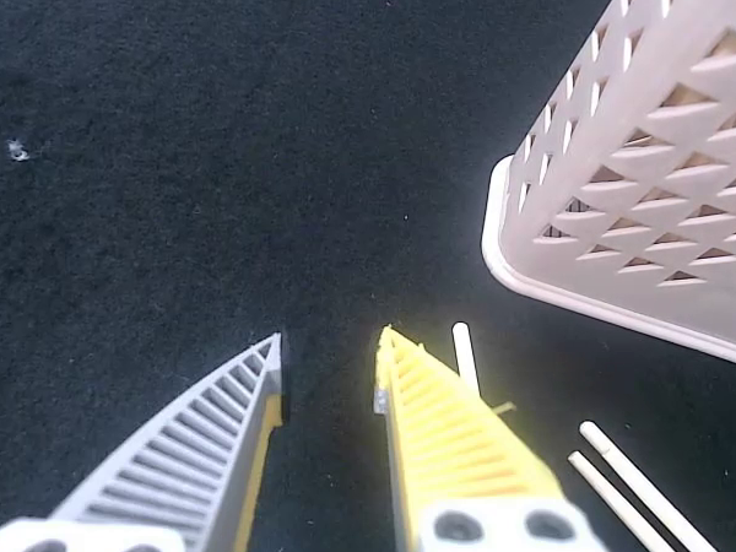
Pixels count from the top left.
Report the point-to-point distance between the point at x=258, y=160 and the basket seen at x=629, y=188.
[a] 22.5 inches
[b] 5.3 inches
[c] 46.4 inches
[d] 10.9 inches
[b]
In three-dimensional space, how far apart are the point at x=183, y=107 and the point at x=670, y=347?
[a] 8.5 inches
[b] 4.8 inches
[a]
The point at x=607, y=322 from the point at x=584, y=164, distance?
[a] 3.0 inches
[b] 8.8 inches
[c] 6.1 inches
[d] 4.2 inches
[a]
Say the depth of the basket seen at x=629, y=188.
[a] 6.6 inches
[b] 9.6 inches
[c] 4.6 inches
[a]
